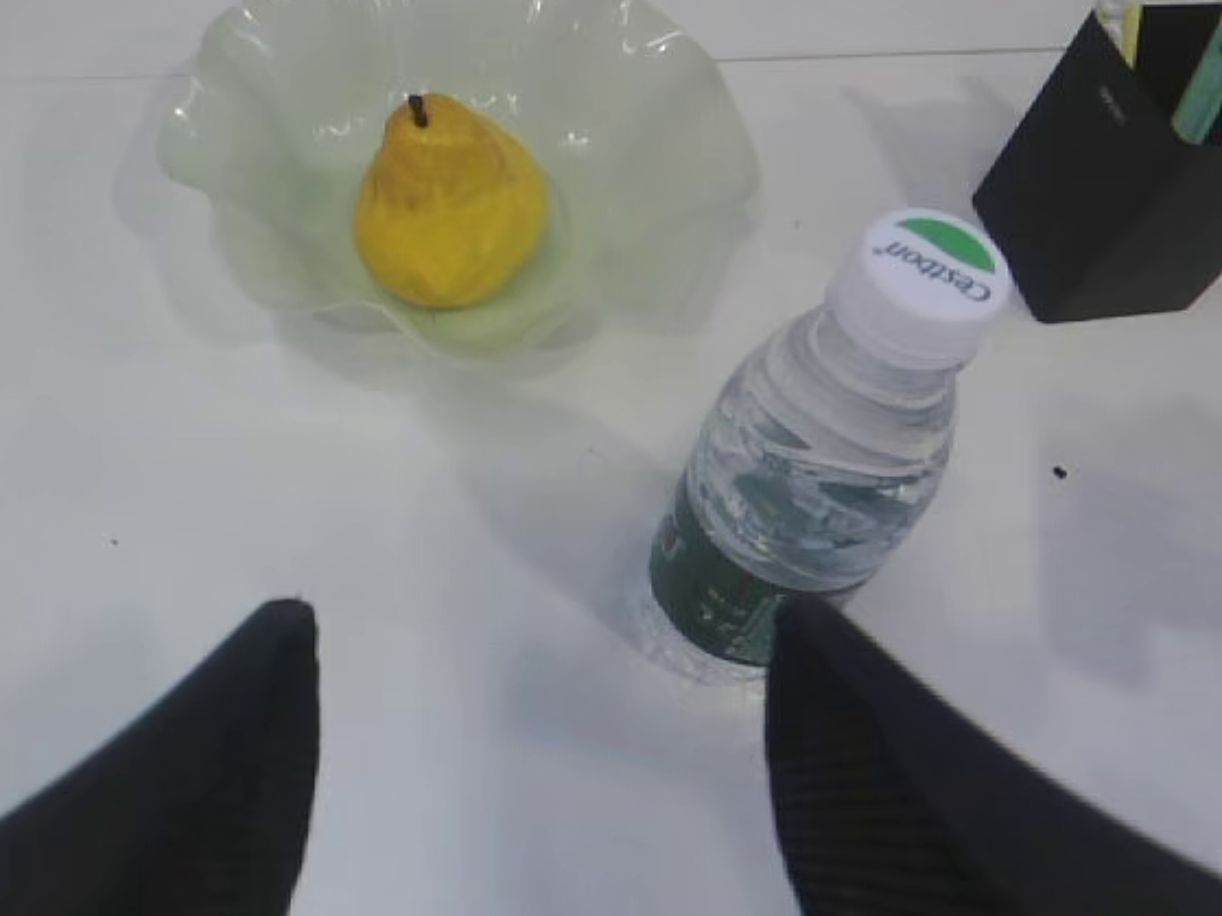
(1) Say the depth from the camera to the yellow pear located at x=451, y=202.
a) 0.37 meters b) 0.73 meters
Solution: a
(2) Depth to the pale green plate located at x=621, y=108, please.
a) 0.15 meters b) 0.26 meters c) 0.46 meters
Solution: c
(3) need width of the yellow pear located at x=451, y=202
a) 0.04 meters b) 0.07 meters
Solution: b
